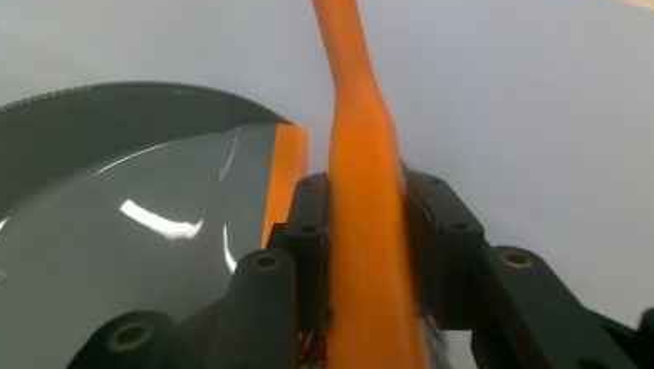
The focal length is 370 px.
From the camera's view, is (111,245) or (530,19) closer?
(111,245)

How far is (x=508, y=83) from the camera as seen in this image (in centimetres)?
22.3

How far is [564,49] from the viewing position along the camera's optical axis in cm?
24.2

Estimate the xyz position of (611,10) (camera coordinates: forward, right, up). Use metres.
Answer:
(0.268, 0.215, 0.132)

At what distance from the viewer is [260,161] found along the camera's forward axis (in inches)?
6.69

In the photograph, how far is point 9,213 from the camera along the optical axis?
165mm

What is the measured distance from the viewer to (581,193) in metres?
0.177

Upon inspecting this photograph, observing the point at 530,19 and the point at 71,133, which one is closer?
the point at 71,133

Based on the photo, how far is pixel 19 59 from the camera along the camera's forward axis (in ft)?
0.783

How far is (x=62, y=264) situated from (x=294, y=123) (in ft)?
0.409

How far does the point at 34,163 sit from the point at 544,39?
0.309 m

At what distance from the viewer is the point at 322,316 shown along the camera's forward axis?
75mm

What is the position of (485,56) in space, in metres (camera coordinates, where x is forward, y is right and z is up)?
(0.238, 0.105, 0.085)

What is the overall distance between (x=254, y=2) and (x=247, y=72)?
84 millimetres

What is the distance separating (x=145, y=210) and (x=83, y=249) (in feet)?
0.097

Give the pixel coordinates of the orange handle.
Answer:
[366, 232]

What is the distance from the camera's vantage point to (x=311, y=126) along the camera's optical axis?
0.203 m

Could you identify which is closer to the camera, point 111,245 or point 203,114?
point 111,245
